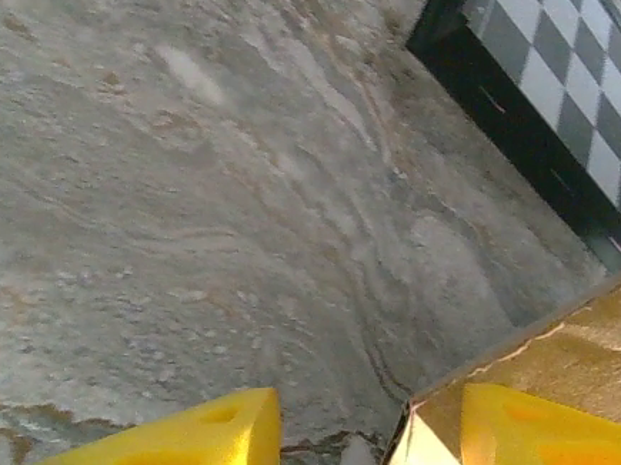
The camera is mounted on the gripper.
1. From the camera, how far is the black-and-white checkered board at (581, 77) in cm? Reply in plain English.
Around 36.5 cm.
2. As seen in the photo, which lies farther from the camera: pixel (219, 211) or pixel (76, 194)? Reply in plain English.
That would be pixel (219, 211).
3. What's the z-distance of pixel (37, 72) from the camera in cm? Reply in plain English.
Depth: 19.8 cm.
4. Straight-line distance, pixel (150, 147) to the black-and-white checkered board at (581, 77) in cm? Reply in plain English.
It's about 29.7 cm.
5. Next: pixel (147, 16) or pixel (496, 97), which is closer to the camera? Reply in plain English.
It's pixel (147, 16).
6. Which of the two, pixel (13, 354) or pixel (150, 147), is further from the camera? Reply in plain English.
Pixel (150, 147), it's more distant.
